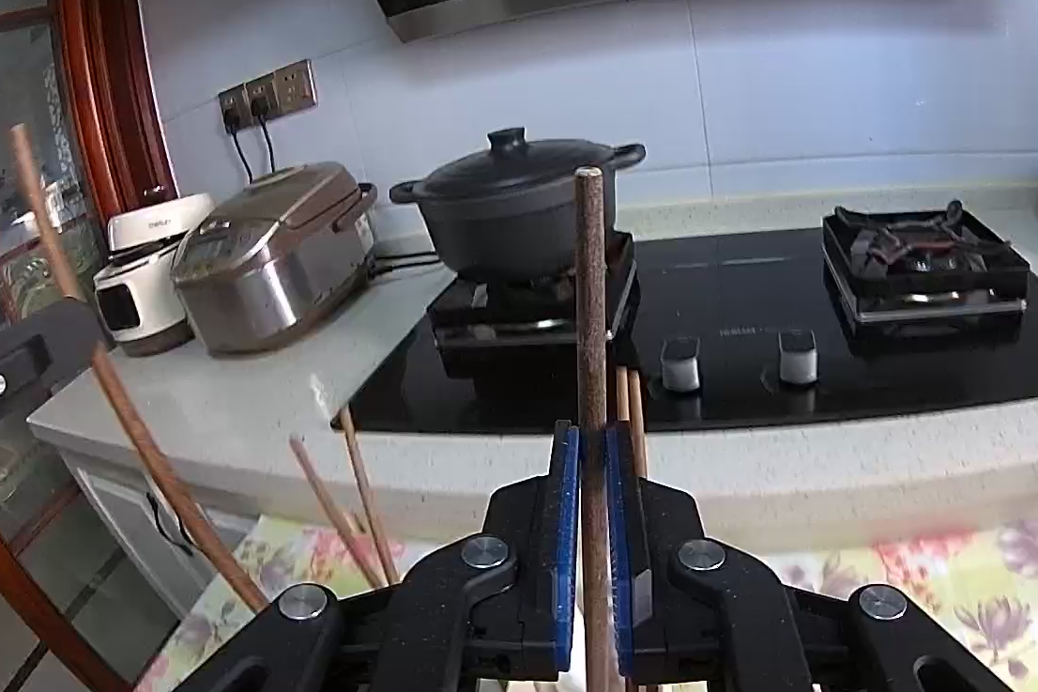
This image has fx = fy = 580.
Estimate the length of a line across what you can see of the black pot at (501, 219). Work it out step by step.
Physical size ≈ 25.6 cm
Opposite edges: (436, 251), (636, 143)
Apparent size = sqrt((636 - 436)^2 + (251 - 143)^2) = 227 px
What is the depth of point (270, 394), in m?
0.623
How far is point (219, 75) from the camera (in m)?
0.947
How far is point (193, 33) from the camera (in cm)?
91.2
